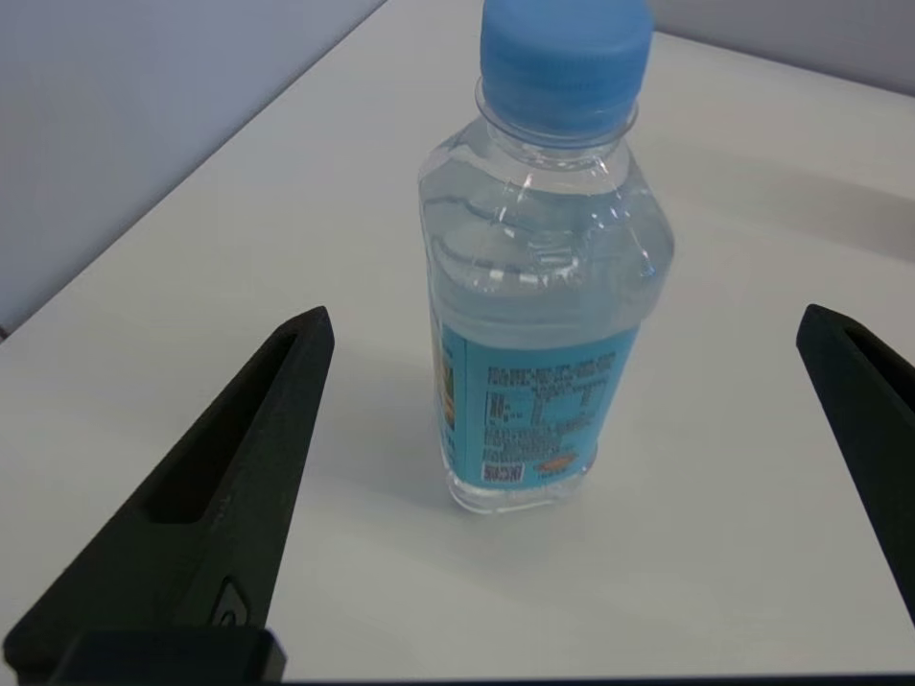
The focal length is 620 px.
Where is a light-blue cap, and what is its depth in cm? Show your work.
Location: (562, 46)
Edge pixels: (481, 69), (644, 69)
Span in pixels = 644 − 481 = 163 px
True span ≈ 3.0 cm
Depth = focal length × true span / span in pixels = 620 × 3.0 / 163 = 11.4 cm
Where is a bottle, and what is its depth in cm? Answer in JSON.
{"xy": [541, 214], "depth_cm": 13.0}
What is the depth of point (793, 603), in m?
0.222
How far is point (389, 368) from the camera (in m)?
0.268
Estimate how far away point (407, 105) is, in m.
0.384
